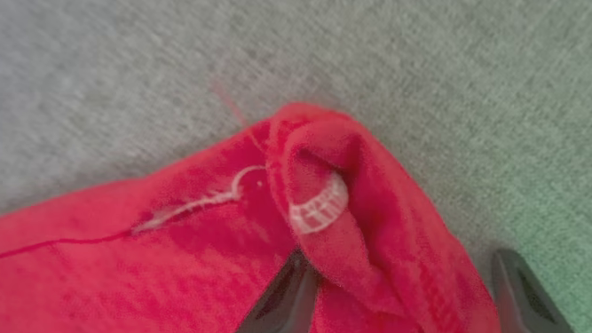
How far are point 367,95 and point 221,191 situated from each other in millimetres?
39

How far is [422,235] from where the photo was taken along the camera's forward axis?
93mm

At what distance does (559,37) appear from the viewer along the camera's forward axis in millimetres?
86

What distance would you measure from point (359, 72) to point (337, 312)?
2.19 inches

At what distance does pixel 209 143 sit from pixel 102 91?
2.6cm

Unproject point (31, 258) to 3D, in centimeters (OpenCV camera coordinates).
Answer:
(-6.0, 2.2, 11.6)

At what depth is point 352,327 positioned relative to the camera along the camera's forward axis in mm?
102

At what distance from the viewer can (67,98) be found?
112 mm

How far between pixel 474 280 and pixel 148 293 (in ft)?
0.250

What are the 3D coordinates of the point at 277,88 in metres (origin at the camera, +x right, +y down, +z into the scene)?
(-0.004, -0.017, 0.100)

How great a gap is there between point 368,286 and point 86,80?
0.078 meters

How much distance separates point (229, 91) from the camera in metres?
0.103

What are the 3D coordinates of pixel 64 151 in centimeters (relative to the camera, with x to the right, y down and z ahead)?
(-5.2, -0.3, 11.4)

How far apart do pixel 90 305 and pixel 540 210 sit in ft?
0.354

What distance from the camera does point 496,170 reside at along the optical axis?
93 millimetres

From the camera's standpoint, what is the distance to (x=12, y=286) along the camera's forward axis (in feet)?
0.385

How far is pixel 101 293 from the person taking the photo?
0.113 metres

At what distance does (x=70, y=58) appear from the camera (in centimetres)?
11.0
